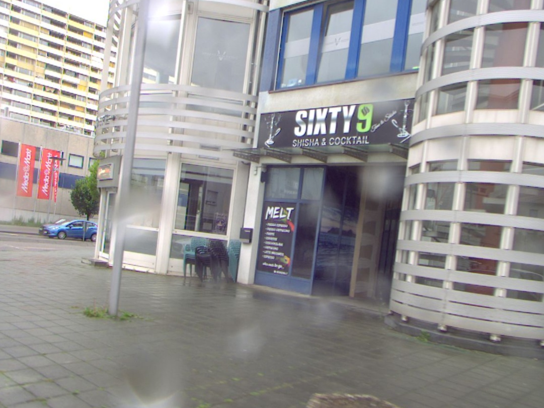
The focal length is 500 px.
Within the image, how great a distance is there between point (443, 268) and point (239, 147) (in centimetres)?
691

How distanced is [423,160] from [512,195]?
4.87 feet

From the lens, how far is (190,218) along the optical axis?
46.0 ft

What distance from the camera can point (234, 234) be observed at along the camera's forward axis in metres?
14.0

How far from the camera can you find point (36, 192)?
5056 cm

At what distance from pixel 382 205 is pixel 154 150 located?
6423 millimetres

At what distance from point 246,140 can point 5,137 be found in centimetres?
4956

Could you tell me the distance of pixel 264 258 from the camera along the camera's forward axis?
1297 centimetres

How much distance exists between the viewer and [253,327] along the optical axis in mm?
7030

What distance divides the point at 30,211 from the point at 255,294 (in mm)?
52225

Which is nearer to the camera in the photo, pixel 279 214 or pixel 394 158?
pixel 394 158

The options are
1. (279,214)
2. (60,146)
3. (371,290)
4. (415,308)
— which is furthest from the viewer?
(60,146)

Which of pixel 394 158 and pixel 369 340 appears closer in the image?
pixel 369 340

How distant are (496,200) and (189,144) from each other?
8.88 meters

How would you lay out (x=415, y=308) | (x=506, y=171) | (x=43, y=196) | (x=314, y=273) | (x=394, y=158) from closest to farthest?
1. (x=415, y=308)
2. (x=506, y=171)
3. (x=394, y=158)
4. (x=314, y=273)
5. (x=43, y=196)

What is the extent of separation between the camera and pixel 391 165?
1104cm

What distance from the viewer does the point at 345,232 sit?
12.7 m

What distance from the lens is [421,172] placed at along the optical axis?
951 centimetres

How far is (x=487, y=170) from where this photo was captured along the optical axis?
8.54m

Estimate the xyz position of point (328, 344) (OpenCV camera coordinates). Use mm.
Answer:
(747, 1789, 6475)

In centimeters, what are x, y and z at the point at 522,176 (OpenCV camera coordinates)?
(354, -37, 720)

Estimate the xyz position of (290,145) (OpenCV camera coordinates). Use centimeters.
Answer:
(45, -138, 1248)

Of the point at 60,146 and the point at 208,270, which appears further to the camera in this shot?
the point at 60,146
